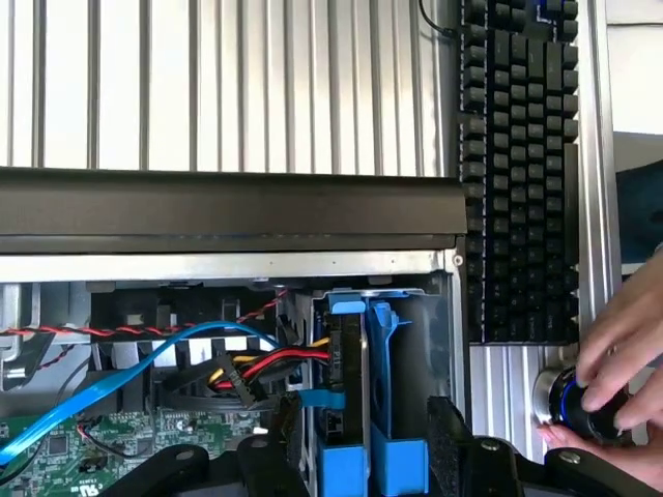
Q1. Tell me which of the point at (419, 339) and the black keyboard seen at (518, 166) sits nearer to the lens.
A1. The point at (419, 339).

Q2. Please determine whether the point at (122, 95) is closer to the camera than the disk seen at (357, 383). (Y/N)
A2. N.

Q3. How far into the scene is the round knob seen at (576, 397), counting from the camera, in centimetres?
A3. 35.5 centimetres.

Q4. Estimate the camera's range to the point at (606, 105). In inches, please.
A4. 16.8 inches.

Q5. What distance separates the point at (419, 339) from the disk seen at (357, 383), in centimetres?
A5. 5.9 centimetres.

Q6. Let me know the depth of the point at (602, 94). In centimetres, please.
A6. 42.7 centimetres.

